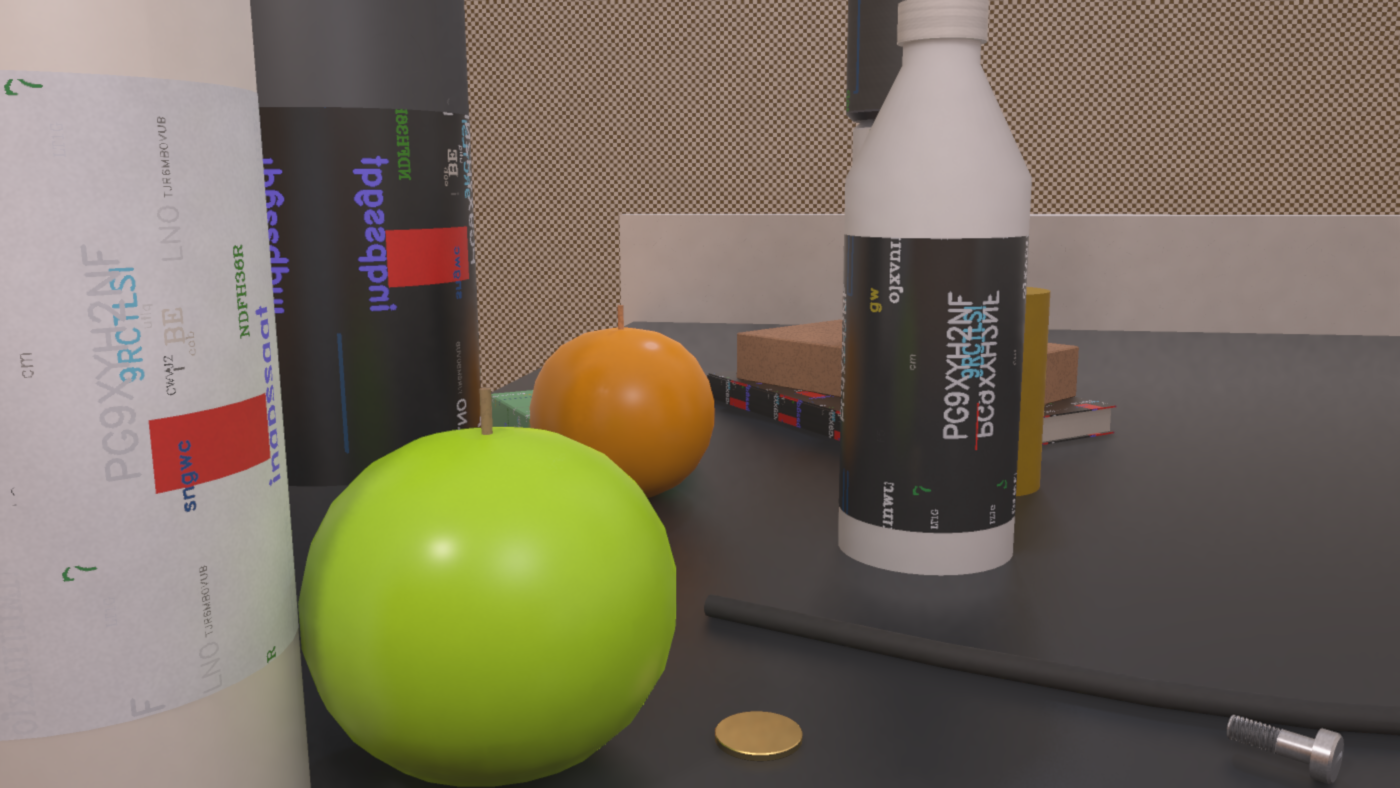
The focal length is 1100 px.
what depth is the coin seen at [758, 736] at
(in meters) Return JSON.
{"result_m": 0.264}

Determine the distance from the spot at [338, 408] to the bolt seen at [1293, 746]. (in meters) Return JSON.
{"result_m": 0.273}

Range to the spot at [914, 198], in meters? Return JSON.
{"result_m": 0.357}

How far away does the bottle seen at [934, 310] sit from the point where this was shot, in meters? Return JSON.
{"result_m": 0.361}

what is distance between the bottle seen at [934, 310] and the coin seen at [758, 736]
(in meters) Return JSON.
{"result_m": 0.159}

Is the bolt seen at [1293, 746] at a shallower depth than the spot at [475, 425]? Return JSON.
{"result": true}

